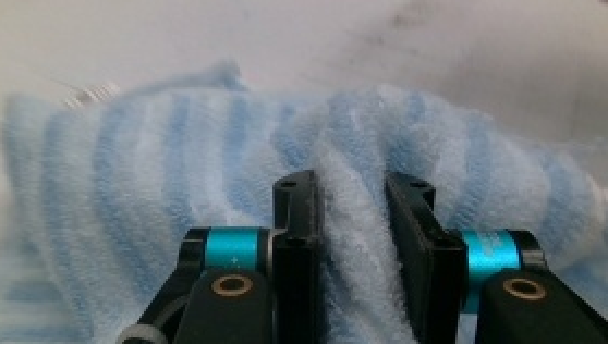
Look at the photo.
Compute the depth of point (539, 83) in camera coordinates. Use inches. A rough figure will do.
11
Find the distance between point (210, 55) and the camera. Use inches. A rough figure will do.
11
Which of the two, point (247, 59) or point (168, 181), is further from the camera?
point (247, 59)
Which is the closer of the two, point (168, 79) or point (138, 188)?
point (138, 188)
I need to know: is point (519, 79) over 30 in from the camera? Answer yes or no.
No.
